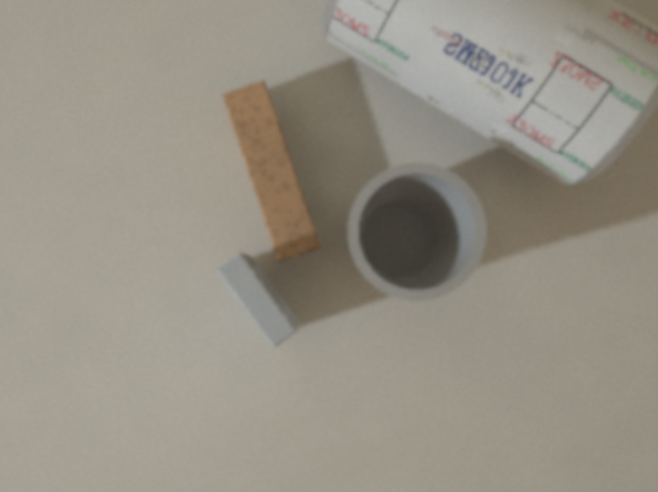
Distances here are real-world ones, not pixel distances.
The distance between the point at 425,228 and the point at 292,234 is 6.1 centimetres.
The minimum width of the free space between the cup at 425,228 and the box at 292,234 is 1.2 centimetres.
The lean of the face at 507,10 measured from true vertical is 87 degrees.
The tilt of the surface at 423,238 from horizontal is 0 degrees.
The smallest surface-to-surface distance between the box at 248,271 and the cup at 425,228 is 3.1 centimetres.
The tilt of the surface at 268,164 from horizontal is 0 degrees.
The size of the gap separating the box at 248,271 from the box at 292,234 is 0.8 centimetres.
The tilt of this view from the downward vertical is 3 degrees.
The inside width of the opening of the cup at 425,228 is 4.3 centimetres.
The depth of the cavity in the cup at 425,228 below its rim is 5.1 centimetres.
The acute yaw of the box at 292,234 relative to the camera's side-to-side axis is 71 degrees.
